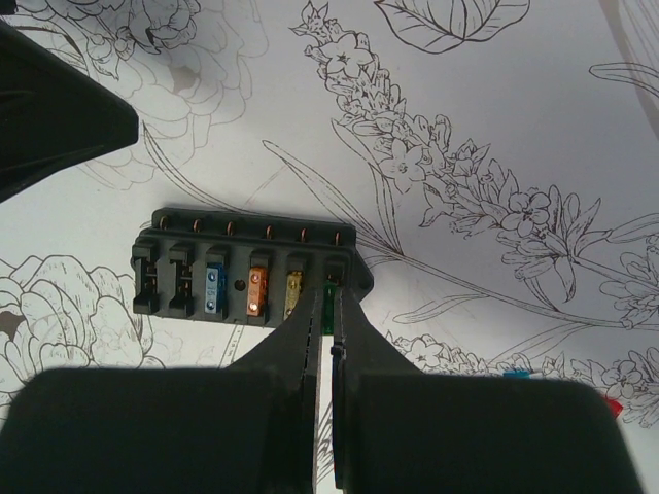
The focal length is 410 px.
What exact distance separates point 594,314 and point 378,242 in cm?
11.2

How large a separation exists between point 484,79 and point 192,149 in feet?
0.443

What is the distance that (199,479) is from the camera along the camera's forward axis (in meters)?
0.029

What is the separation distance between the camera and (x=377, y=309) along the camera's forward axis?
0.199m

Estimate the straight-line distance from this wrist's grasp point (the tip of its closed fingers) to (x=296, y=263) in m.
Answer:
0.020

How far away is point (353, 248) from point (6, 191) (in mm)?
123

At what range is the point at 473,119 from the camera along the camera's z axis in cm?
18.0

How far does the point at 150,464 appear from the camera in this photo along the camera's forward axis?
3.0 cm

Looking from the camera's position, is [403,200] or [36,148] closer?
[36,148]

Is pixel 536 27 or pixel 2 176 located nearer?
pixel 2 176

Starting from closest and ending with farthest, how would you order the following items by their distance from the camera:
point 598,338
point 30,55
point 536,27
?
point 30,55 < point 536,27 < point 598,338

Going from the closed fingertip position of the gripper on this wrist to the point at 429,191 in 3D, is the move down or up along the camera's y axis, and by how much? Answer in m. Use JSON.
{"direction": "up", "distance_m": 0.044}

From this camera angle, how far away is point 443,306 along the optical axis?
19.8cm

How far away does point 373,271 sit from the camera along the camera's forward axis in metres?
0.195

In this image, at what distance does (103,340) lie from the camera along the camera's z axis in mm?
207

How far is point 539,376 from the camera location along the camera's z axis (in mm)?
203

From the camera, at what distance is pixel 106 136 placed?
127 millimetres

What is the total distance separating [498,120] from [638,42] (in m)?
0.065

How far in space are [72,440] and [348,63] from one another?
0.177 metres

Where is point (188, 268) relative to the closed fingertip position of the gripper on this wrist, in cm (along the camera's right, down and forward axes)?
(-5.5, -1.0, 2.2)

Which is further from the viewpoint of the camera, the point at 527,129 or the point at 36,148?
the point at 527,129

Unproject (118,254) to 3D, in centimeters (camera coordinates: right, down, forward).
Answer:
(-10.5, 0.3, 19.8)

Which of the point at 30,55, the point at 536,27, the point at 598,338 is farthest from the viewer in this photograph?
the point at 598,338

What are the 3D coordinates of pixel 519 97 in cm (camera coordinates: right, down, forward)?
(8.2, -6.7, 17.7)

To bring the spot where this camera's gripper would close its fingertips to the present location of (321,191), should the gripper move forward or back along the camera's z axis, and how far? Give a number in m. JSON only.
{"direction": "forward", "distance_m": 0.039}

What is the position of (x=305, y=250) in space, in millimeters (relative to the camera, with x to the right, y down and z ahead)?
(-11, 1, 167)
